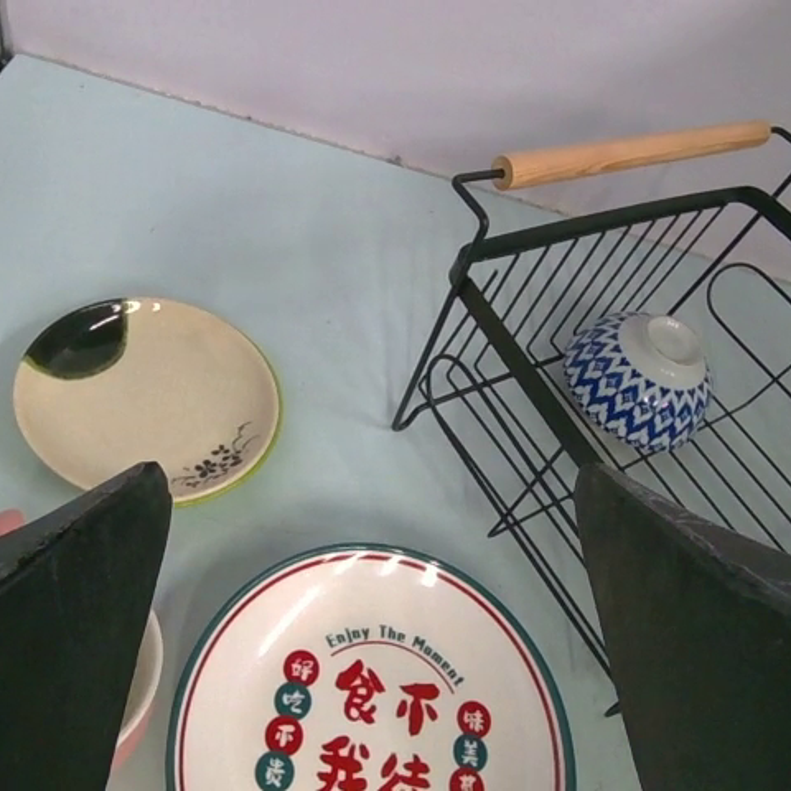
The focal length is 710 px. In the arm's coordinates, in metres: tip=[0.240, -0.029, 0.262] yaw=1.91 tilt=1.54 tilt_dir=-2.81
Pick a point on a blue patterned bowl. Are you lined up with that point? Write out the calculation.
Blue patterned bowl: pixel (636, 374)
Spot straight below the gripper: (234, 734)
Offset right in the picture ≈ 0.245 m
Offset up in the picture ≈ 0.236 m
Picture right, in the arm's axes = (cos(yaw), sin(yaw)) = (cos(1.91), sin(1.91)) = (-0.333, 0.943)
Picture up, in the arm's axes = (-sin(yaw), cos(yaw)) = (-0.943, -0.333)
Move = offset right × picture right + offset up × picture up = 0.245 × (-0.333, 0.943) + 0.236 × (-0.943, -0.333) = (-0.304, 0.152) m
Goal = tip + move = (0.240, -0.029) + (-0.304, 0.152) = (-0.064, 0.123) m
Distance to move = √((-0.304)² + 0.152²) = 0.340 m
Lined up (within 0.02 m)? 0.340 ≥ 0.02, so no
